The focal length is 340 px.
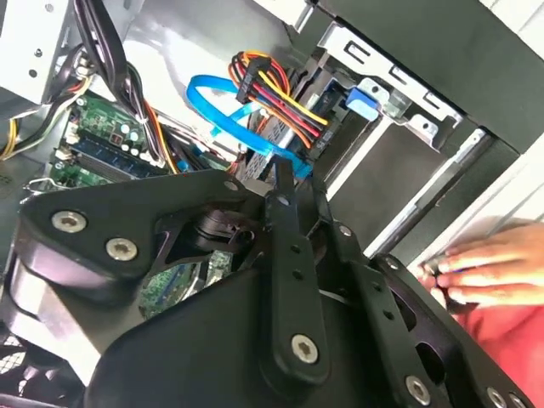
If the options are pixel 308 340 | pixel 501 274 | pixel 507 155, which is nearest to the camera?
pixel 308 340

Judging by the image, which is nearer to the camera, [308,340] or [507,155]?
[308,340]

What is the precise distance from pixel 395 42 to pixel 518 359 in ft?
2.102

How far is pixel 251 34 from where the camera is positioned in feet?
0.968

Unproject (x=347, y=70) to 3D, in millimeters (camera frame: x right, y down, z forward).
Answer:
(39, -67, 170)

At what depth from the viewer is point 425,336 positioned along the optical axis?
9.9cm

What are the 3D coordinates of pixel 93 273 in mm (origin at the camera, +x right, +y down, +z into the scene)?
(-35, 14, 65)

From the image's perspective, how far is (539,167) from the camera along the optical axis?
14.93 inches

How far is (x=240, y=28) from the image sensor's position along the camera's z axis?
0.959 ft

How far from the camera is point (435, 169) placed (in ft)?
0.616

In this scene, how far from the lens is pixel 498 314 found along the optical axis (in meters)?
0.599

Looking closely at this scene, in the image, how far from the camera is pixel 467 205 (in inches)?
7.37

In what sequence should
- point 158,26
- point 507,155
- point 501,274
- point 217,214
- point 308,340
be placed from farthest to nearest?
point 501,274 → point 158,26 → point 507,155 → point 217,214 → point 308,340

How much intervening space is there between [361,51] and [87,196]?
0.418 feet

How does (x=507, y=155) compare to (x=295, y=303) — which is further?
(x=507, y=155)

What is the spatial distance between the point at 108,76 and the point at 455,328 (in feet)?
0.733

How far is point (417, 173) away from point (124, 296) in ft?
0.615

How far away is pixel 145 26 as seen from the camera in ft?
0.943

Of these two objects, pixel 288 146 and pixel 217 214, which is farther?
pixel 288 146

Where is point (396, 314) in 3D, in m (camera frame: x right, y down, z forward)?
(0.032, 0.028, 0.085)

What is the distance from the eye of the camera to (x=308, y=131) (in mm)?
178

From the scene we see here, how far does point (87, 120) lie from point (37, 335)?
280 mm

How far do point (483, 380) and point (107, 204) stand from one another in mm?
100
